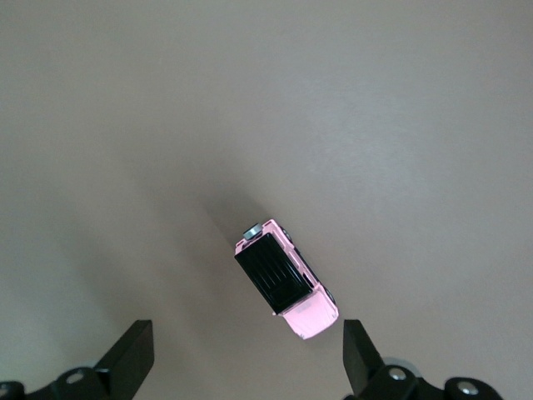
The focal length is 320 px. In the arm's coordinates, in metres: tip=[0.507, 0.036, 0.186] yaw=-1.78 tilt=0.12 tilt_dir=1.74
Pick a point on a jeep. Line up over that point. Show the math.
Jeep: at (285, 279)
Where the gripper would land: (274, 251)
Error right in the picture ≈ 0.010 m
Error up in the picture ≈ -0.028 m
Picture right, in the arm's axes = (cos(yaw), sin(yaw)) = (cos(-1.78), sin(-1.78)) = (-0.208, -0.978)
Picture up, in the arm's axes = (-sin(yaw), cos(yaw)) = (0.978, -0.208)
Move = error right × picture right + error up × picture up = 0.010 × (-0.208, -0.978) + (-0.028) × (0.978, -0.208) = (-0.029, -0.004) m
Goal = tip + move = (0.507, 0.036) + (-0.029, -0.004) = (0.478, 0.032) m
Length of the move = √((-0.029)² + (-0.004)²) = 0.029 m
Lined up before moving (within 0.02 m)? 0.029 ≥ 0.02, so no
